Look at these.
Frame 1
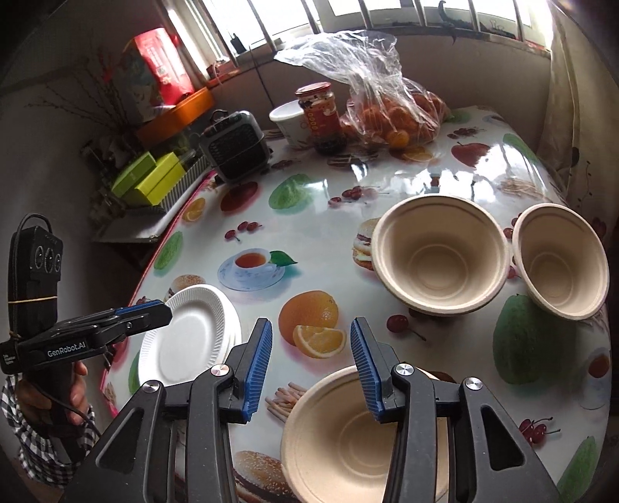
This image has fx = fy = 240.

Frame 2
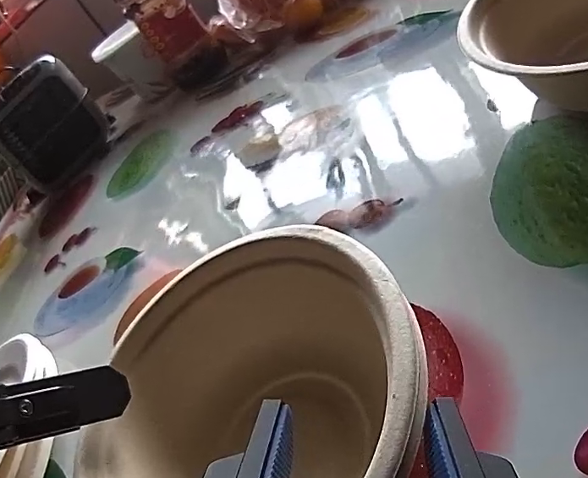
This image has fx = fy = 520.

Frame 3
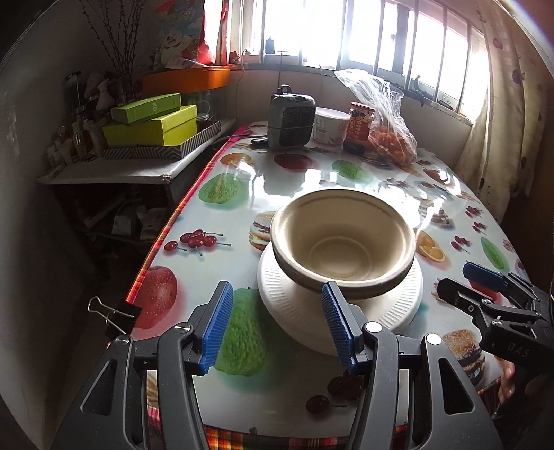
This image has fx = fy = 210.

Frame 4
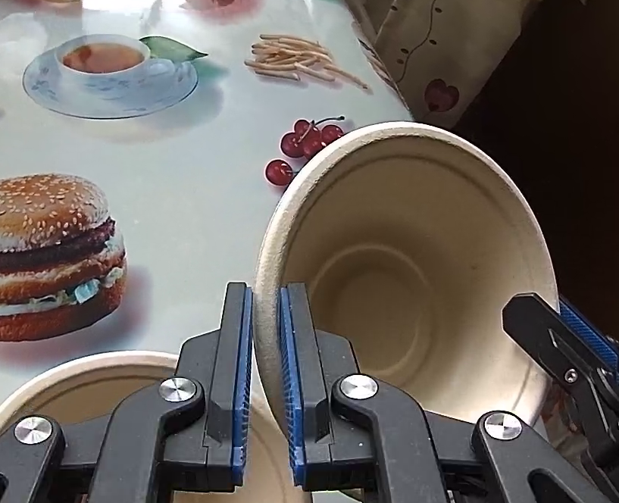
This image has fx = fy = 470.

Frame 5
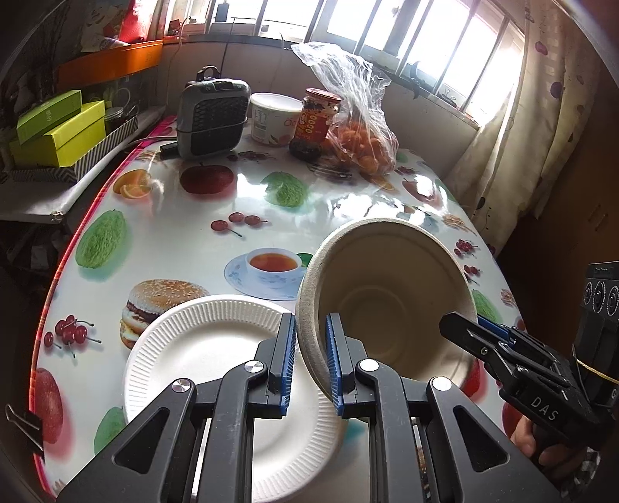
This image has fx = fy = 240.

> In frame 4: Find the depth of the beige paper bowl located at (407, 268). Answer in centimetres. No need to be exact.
19
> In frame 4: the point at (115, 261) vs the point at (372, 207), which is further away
point at (115, 261)
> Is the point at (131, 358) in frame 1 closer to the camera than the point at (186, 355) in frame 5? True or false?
false
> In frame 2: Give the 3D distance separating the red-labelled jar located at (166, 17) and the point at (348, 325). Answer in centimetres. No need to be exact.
43
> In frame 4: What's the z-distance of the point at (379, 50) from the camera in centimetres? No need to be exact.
49
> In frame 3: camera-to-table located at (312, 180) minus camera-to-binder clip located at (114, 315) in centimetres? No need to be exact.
21
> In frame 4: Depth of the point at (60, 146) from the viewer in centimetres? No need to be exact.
22
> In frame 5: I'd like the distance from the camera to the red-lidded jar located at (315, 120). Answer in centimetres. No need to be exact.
36
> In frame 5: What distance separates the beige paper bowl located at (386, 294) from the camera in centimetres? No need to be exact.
18
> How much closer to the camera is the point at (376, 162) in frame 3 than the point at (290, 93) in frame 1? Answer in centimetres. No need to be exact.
10
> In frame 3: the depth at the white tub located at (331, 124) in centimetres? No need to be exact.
49
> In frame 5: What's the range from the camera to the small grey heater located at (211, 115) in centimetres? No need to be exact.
28
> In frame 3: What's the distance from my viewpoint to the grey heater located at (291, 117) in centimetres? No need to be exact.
41
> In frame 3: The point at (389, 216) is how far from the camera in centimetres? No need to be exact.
19
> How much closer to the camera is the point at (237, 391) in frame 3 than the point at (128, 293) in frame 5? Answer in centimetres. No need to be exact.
5
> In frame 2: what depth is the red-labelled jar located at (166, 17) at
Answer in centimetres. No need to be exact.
48
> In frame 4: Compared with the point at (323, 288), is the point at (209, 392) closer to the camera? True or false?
true
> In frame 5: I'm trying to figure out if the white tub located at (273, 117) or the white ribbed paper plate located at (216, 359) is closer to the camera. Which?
white ribbed paper plate
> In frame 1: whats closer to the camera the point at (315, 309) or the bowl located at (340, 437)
bowl located at (340, 437)
